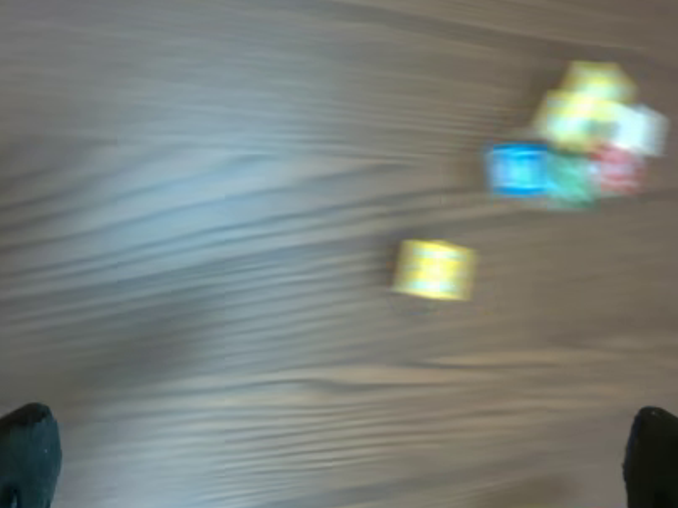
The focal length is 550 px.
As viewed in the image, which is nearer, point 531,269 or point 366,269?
point 366,269

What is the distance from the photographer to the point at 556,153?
0.346m

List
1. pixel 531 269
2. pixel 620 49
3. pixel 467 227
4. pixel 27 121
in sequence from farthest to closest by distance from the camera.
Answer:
pixel 620 49 → pixel 531 269 → pixel 467 227 → pixel 27 121

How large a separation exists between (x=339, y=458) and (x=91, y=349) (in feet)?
0.498

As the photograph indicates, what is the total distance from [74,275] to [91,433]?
0.251 feet

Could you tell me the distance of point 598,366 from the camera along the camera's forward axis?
409 mm

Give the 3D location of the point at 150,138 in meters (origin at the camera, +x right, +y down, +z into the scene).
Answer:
(-0.094, -0.058, 0.269)

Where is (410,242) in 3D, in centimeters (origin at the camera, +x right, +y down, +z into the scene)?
(4.4, -0.7, 33.5)

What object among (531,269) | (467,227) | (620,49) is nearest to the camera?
(467,227)

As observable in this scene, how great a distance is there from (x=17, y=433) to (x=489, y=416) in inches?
12.98

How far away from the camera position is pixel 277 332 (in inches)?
11.83

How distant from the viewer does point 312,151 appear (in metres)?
0.307

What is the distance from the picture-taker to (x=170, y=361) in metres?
0.277

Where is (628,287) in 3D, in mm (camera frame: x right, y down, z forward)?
(223, 26, 421)

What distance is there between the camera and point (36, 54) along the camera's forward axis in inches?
9.72

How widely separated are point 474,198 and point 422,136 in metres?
0.055

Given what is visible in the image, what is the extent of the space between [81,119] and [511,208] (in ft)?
0.873

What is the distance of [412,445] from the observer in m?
0.340

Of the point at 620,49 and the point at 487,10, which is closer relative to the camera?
the point at 487,10

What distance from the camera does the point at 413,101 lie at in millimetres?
334

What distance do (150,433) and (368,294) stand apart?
0.140 m

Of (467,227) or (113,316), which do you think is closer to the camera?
(113,316)

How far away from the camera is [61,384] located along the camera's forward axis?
25.6 cm
